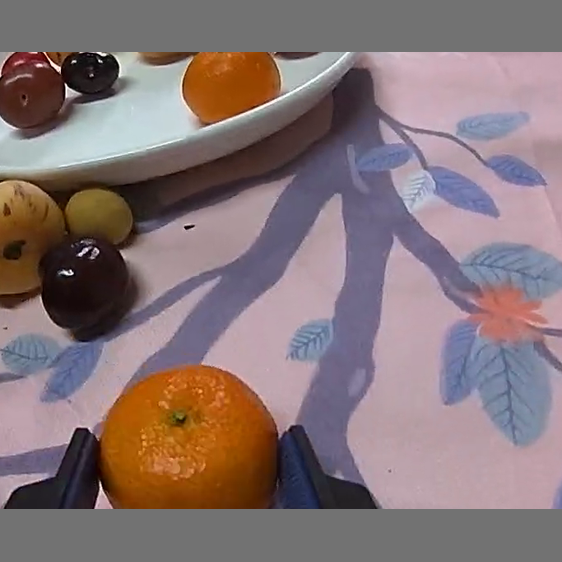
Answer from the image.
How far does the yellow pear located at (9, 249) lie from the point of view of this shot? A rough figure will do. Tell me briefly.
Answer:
The yellow pear located at (9, 249) sits about 16 cm away.
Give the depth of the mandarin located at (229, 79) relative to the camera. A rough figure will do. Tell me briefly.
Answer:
Looks like 21 cm.
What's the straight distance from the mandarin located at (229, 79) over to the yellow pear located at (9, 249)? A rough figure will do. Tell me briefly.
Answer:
~12 cm
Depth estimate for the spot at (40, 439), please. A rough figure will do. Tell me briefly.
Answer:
The spot at (40, 439) sits about 14 cm away.
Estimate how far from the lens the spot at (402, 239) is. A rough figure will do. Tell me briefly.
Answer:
It's roughly 19 cm from the lens.
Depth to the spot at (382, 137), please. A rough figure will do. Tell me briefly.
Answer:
23 cm or so.
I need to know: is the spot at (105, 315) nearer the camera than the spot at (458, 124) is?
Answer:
Yes.
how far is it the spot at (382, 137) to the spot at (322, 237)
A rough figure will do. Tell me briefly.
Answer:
I get 7 cm.
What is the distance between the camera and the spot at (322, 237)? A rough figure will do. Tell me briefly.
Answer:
Its depth is about 19 cm.
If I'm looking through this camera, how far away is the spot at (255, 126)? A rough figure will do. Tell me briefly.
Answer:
It's 19 cm away.
